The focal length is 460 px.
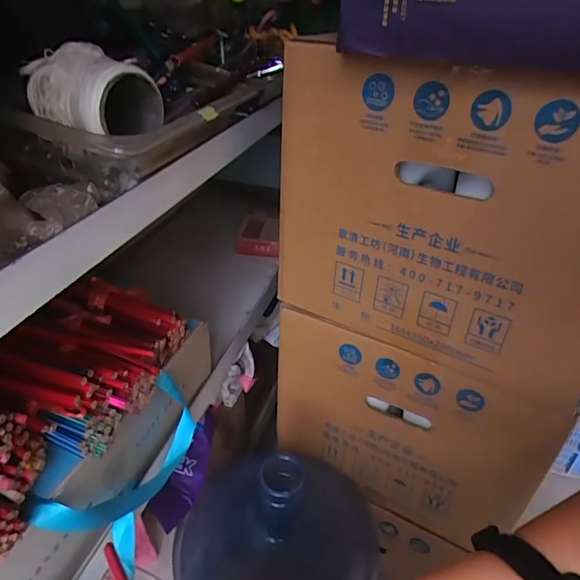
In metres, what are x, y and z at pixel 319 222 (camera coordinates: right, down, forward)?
(0.033, -0.075, 0.509)

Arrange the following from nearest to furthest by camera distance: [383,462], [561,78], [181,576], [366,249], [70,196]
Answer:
[70,196] < [561,78] < [366,249] < [181,576] < [383,462]

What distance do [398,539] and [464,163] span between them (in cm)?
57.0

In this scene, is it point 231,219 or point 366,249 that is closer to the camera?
point 366,249

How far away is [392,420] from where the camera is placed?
23.48 inches

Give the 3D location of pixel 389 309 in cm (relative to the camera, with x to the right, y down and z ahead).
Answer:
(11.2, 2.2, 51.1)

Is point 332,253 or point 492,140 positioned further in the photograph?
point 332,253

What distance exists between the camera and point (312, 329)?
59.2cm

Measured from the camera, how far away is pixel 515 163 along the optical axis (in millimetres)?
382

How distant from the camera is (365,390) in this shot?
1.941ft

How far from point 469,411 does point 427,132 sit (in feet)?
1.03

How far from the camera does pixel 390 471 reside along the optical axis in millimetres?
639

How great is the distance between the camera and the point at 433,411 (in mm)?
554

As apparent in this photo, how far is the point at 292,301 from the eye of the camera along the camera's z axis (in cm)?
58.8

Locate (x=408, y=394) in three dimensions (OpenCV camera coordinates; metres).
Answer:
(0.145, 0.128, 0.559)

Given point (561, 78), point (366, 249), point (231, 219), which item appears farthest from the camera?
point (231, 219)

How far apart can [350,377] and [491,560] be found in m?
0.33

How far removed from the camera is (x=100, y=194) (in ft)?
1.20

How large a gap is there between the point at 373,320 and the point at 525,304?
0.16m

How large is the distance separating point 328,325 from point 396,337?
8.9cm

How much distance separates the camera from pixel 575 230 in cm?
38.6

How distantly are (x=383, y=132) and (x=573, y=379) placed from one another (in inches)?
11.69

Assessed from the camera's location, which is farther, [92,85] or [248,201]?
[248,201]
